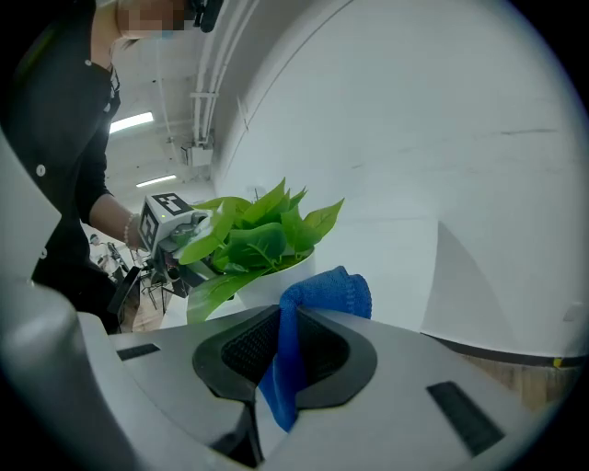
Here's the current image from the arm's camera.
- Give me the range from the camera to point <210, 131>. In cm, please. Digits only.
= 265
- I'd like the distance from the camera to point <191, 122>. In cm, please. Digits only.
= 195
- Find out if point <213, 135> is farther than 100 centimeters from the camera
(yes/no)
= yes
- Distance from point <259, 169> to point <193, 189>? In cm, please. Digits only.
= 461
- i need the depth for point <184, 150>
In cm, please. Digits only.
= 242
